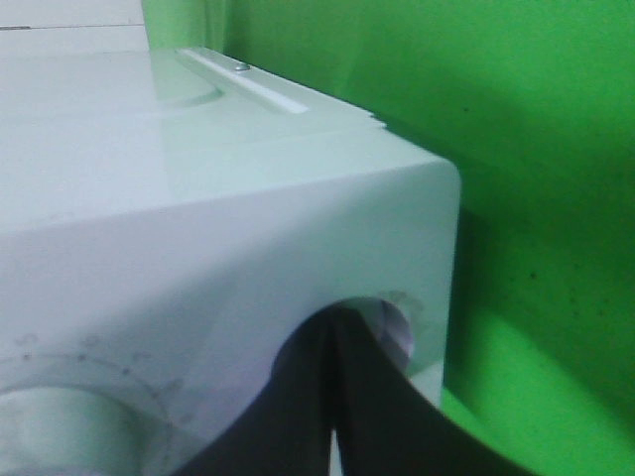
Q1. Could you check if the point at (250, 297) is closer to the camera than 7 in? Reply YES or NO.
A1. YES

Q2. Estimate the camera's range to the point at (34, 448). Report lengths in inches. Number only.
A2. 3.1

Q3. Assess if the point at (528, 181) is at a larger distance from the camera than the point at (154, 235). Reply YES or NO.
A3. YES

Q4. Is the point at (151, 257) more distant from the camera than 8 in? Reply YES or NO.
A4. NO

Q5. The point at (136, 379) — depth (inches)? Number only.
A5. 3.6

Q6. the camera and the point at (308, 243) less than 2 in apart? Reply YES or NO.
A6. NO

